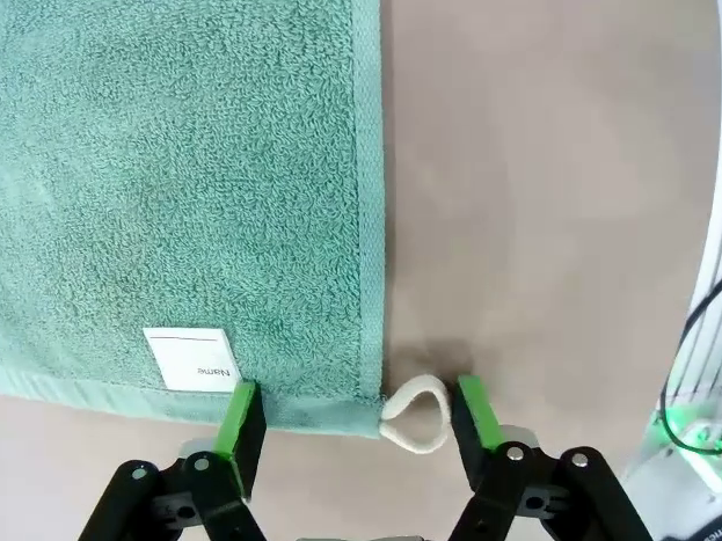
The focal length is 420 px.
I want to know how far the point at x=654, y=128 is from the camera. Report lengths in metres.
0.112 metres or so.
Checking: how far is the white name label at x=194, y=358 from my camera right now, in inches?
The depth is 5.7 inches.
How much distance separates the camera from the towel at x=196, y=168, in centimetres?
The depth is 12.1 centimetres.
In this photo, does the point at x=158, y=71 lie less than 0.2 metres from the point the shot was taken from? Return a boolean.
True
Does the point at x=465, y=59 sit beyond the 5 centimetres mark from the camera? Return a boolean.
True
